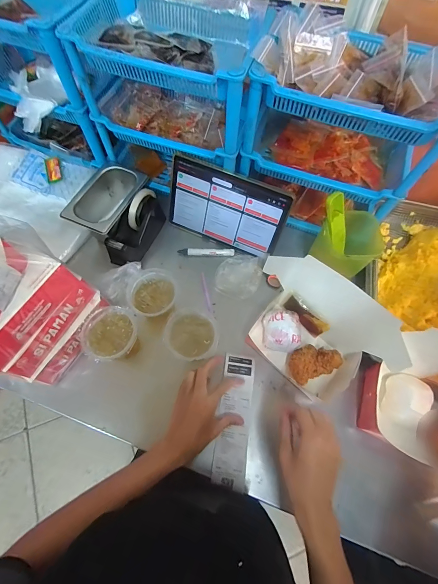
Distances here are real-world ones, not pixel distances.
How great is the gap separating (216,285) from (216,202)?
6.91 inches

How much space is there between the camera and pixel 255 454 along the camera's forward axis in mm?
504

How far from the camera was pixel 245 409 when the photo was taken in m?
0.524

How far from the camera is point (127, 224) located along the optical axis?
1.956 ft

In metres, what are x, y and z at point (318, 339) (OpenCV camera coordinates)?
(0.199, 0.093, 0.579)

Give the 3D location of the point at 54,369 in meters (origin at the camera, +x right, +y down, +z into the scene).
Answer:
(-0.287, 0.135, 0.503)

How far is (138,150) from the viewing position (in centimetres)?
71.7

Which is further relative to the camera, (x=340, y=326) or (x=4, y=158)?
(x=4, y=158)

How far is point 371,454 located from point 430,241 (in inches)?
18.01

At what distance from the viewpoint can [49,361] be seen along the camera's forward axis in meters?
0.489

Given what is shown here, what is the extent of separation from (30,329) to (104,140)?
0.430 m

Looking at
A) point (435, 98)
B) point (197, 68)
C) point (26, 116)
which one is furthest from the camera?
point (26, 116)

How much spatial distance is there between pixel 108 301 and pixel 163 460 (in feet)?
0.951

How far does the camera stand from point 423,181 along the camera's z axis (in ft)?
2.438

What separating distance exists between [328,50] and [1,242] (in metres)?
0.565

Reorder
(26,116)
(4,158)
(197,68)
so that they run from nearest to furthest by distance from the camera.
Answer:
1. (197,68)
2. (26,116)
3. (4,158)

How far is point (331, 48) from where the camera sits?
445mm

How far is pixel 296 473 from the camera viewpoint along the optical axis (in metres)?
0.364

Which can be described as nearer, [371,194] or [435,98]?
[435,98]

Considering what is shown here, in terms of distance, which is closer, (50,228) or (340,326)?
(340,326)

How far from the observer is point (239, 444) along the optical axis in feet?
1.648

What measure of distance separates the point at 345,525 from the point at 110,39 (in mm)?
890

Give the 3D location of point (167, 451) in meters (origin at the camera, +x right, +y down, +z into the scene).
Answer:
(-0.078, 0.242, 0.444)
